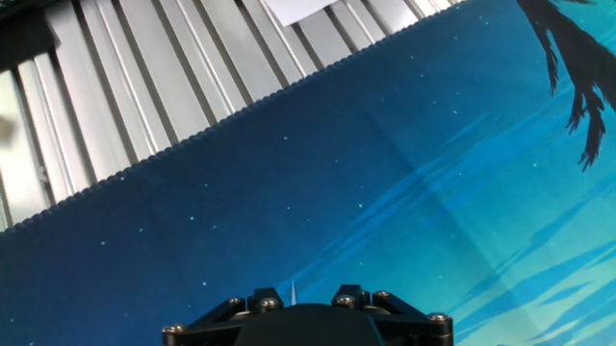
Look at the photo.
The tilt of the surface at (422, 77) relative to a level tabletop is 0 degrees.
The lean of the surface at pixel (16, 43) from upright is 89 degrees.
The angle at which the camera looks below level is 67 degrees.
